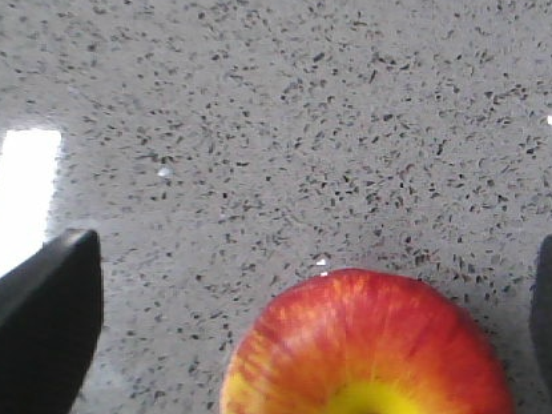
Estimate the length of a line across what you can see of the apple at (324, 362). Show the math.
Real span ≈ 6.2 cm
Edge pixels: (230, 362), (498, 362)
Apparent span = 498 - 230 = 268 px
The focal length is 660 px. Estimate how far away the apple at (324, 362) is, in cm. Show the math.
Depth = focal length * real span / apparent span = 660 * 6.2 / 268 = 15.3 cm
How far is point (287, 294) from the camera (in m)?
0.162
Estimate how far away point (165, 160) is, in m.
0.228
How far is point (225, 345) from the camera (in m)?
0.208
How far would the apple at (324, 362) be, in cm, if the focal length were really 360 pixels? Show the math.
Depth = focal length * real span / apparent span = 360 * 6.2 / 268 = 8.3 cm
